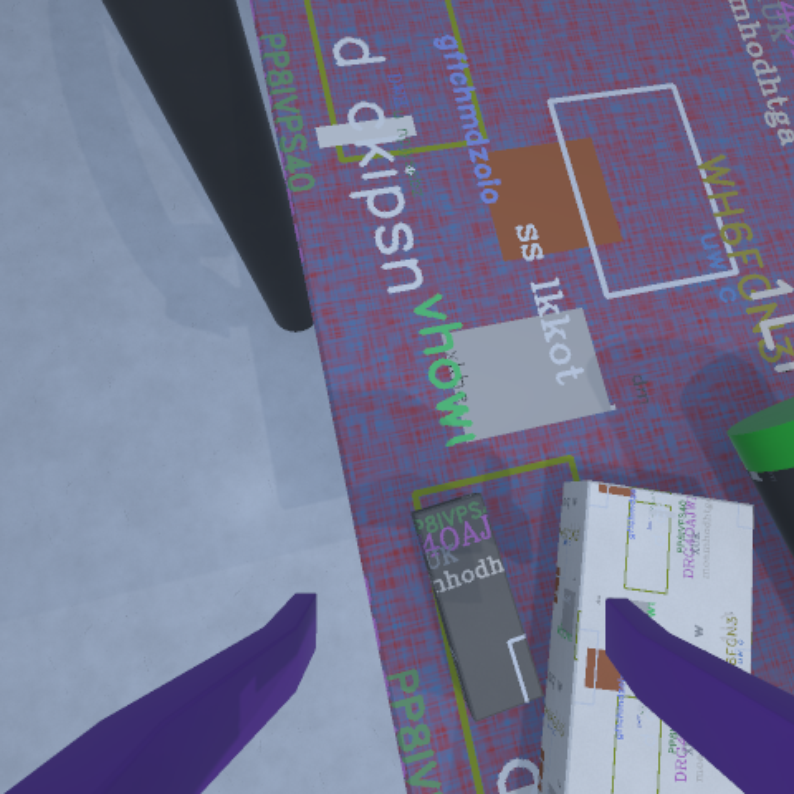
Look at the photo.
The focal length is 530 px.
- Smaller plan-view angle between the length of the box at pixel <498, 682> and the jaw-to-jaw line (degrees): 72°
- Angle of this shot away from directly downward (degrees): 11°
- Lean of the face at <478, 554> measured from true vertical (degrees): 90°
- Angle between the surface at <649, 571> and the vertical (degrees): 90°
